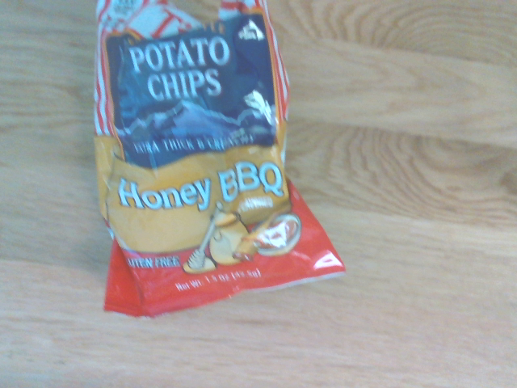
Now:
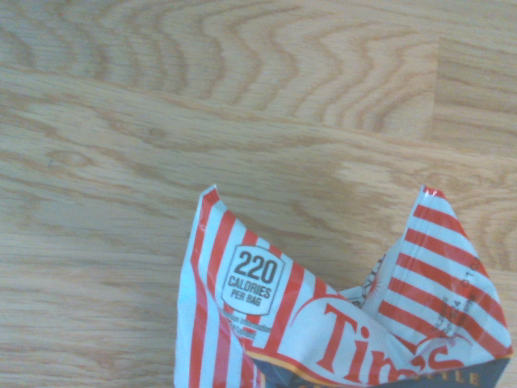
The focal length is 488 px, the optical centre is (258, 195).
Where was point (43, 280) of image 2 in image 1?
[20, 23]
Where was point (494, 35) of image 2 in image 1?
out of view
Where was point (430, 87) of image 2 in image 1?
out of view
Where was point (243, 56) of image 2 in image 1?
out of view
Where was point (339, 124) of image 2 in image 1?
out of view
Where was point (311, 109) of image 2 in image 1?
out of view
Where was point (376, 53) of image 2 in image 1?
out of view
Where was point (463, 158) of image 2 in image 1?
out of view
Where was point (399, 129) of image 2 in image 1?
out of view
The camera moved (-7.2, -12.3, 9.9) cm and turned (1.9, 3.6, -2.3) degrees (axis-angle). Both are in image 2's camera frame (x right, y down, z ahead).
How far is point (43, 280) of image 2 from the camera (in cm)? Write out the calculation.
Same point in image 1: (20, 23)
Lens distortion: small
Corrected for the turn = (20, 23) rotated by (-1.9, -3.6, 2.3) degrees = (-9, 25)
Shift in y = 25 - 280 = -255 px
Pixels from centre = 25 - 195 = -170 px
Depth = (focal length * move down - pixels from centre * move ahead) / shift = (488 * (-12.3) - (-170) * 9.9) / (-255) = (-6002.4 - (-1683)) / (-255) = -4319.4 / (-255) = 16.9 cm
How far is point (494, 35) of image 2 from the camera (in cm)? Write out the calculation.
Same point in image 1: out of view, so can't triangulate
Estimated depth ~ 22.0 cm
